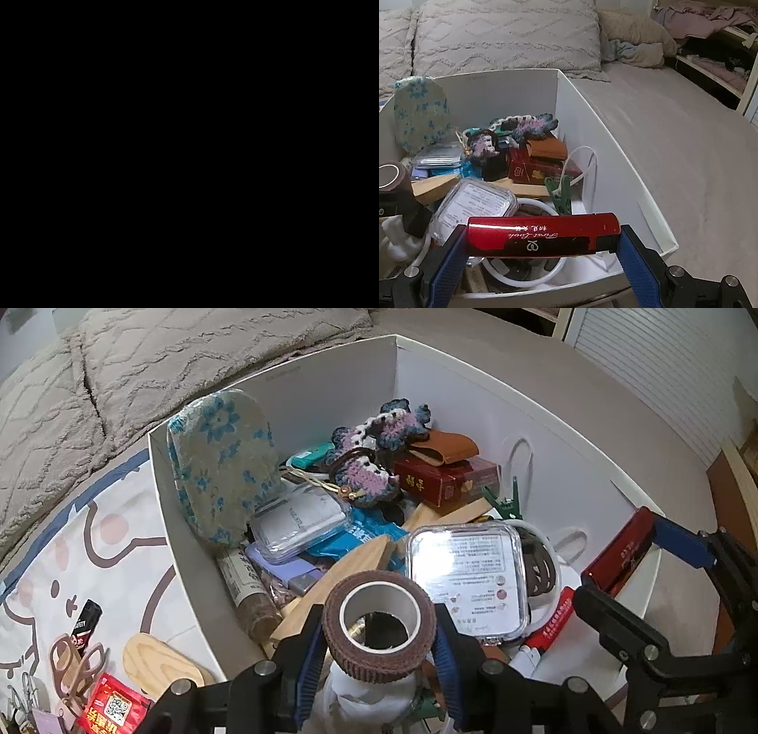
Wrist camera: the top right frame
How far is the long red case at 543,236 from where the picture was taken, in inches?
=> approx. 3.9 in
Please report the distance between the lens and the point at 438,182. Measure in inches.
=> approx. 7.7 in
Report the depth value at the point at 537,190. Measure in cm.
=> approx. 23.1 cm
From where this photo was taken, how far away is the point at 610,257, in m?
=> approx. 0.201 m
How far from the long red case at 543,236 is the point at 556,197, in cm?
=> approx. 13.0 cm
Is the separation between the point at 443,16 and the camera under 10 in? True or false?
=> false
